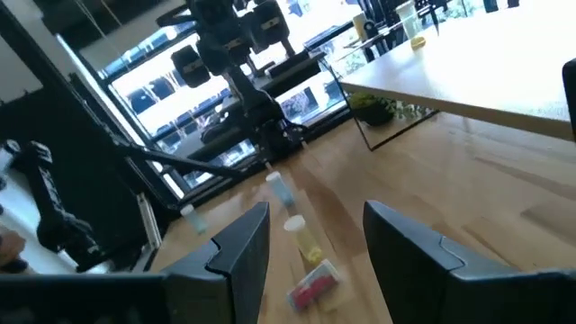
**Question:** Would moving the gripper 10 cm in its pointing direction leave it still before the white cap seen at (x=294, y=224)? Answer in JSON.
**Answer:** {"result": true}

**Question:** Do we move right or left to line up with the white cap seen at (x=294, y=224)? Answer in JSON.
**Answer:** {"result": "left"}

